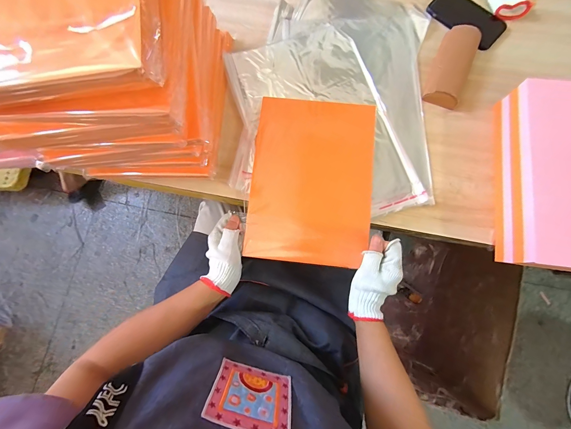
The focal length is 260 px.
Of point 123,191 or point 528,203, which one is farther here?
point 123,191

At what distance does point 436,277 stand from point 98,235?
5.162 feet

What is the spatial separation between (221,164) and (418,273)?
108.5 centimetres

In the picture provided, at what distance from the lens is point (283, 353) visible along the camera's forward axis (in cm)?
39.4

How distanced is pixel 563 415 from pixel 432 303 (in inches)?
33.93

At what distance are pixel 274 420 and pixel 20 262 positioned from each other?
4.960 feet

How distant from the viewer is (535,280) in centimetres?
137.9

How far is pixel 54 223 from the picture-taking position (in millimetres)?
1196

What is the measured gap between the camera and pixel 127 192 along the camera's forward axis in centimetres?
123.6

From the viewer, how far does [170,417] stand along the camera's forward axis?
21.1 cm

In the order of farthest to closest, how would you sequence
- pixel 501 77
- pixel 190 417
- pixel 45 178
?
pixel 45 178 → pixel 501 77 → pixel 190 417

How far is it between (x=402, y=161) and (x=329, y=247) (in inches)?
8.16

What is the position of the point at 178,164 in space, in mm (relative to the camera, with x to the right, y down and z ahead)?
(-169, -79, 409)

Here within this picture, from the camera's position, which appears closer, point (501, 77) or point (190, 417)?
point (190, 417)

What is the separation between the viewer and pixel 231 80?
0.50 m

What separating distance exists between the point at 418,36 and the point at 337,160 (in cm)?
33.9

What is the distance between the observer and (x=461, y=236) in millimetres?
460

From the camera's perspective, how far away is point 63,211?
3.966 feet

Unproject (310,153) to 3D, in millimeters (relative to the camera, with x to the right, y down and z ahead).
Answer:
(45, -111, 473)

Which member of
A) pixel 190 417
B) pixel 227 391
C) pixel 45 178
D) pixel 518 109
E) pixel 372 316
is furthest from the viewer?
pixel 45 178

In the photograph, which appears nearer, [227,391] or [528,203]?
[227,391]

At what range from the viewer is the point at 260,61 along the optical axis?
0.52 metres

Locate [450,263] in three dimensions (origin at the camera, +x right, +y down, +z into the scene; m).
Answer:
(0.722, 0.215, 1.135)
